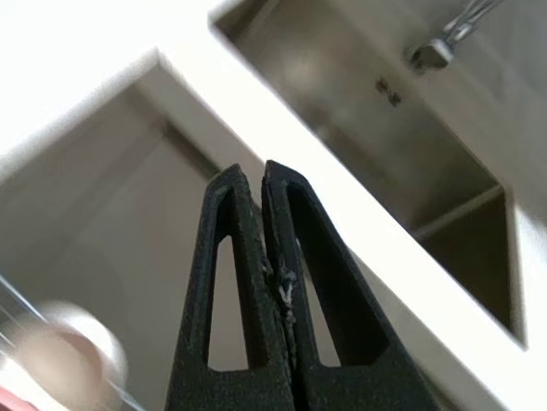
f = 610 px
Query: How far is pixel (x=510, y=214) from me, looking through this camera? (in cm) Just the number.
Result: 95.2
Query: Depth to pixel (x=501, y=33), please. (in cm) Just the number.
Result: 103.9
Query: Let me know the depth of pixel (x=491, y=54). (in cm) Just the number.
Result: 106.2
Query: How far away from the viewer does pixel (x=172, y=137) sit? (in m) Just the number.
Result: 0.567
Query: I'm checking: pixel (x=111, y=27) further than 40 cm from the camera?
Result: yep
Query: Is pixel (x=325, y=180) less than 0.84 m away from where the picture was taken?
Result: yep
